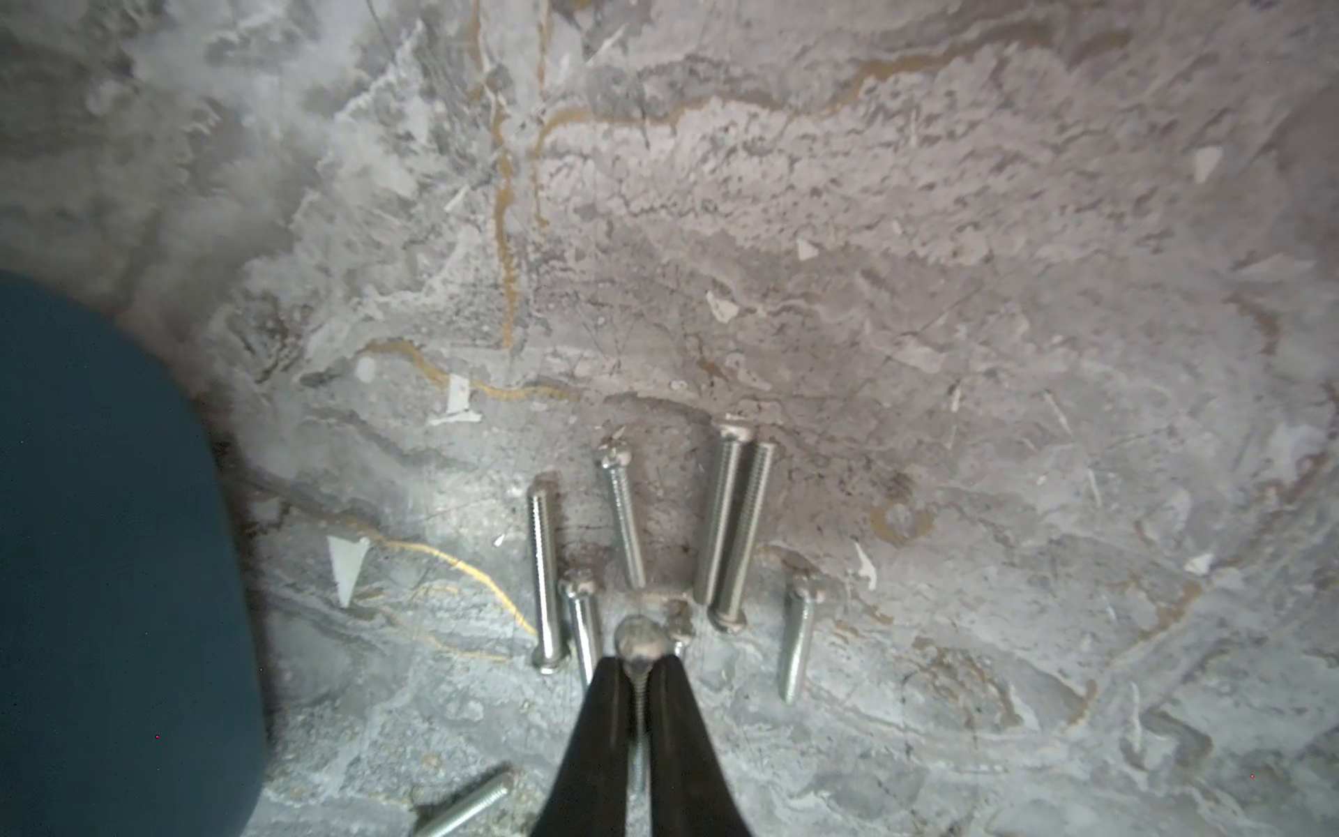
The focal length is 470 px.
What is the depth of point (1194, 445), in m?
0.106
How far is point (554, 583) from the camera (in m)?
0.111
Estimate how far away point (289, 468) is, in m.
0.107
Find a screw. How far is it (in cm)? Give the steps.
Pixel: (727, 612)
Endpoints: (724, 631), (757, 442)
Size in the image = sqrt((757 - 724)^2 + (631 - 442)^2) = 192 px
Actual size: about 4.3 cm
Depth = focal length * actual size / size in the image = 470 * 4.3 / 192 = 10.5 cm
